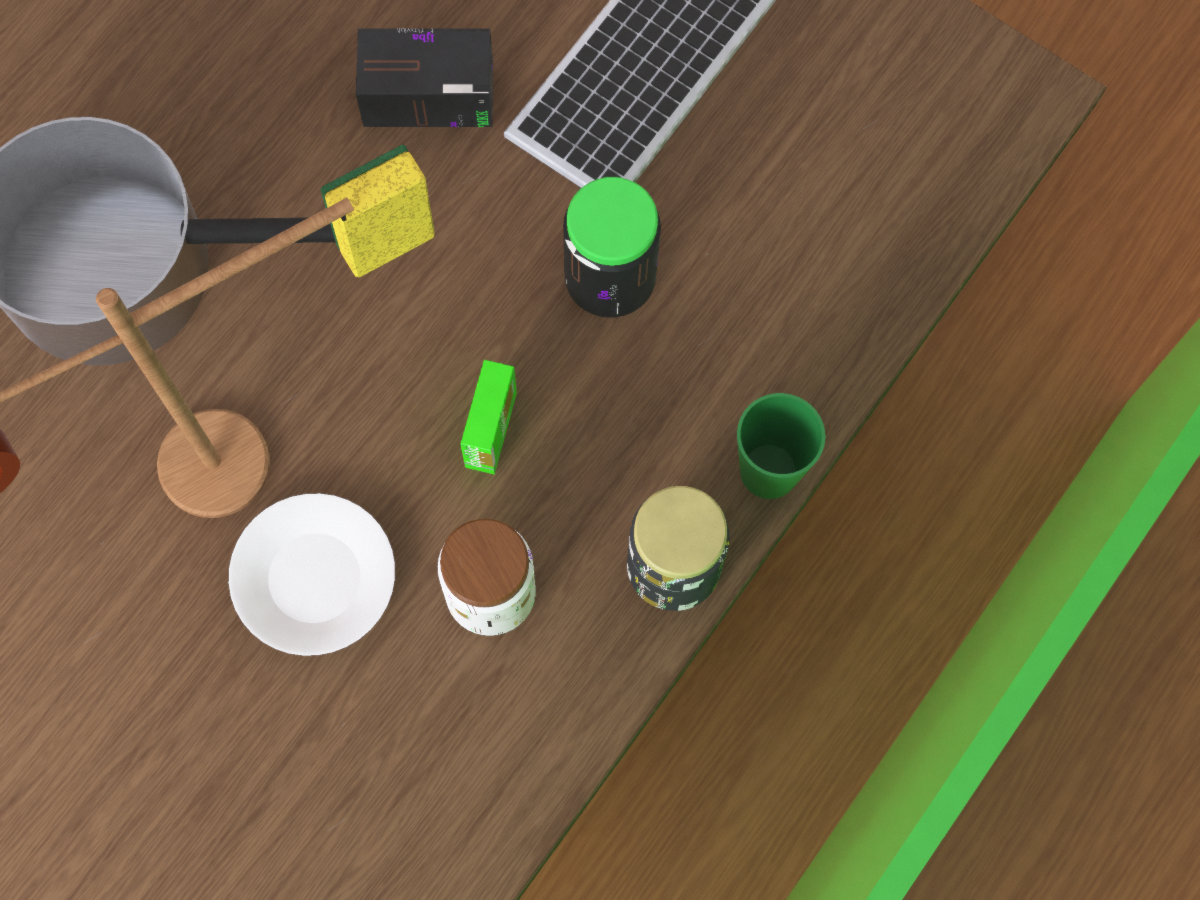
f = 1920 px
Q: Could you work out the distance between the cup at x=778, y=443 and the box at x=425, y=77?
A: Best guess: 0.47 metres.
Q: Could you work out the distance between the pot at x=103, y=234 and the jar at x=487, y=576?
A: Best guess: 0.53 metres.
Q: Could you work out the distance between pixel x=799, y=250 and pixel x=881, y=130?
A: Best guess: 0.15 metres.
